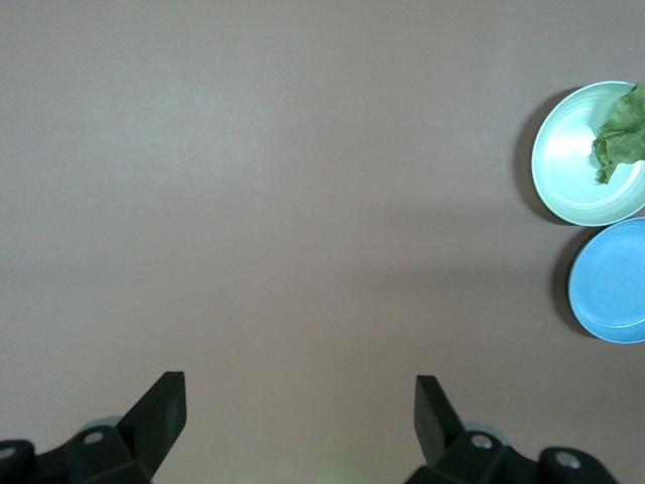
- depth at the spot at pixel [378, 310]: 61.0 centimetres
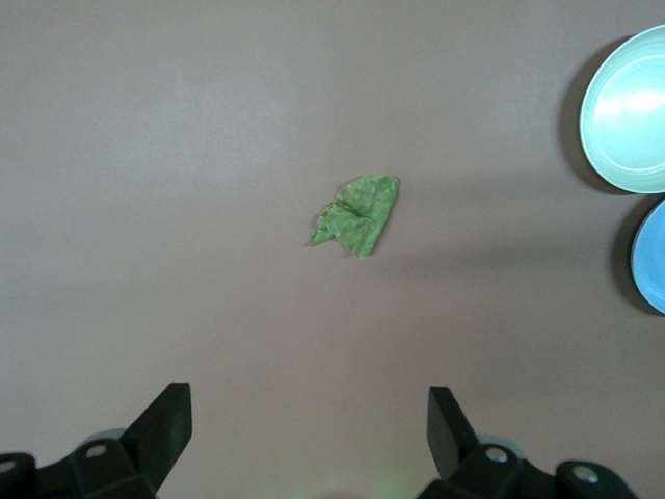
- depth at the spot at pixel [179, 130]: 53.5 centimetres
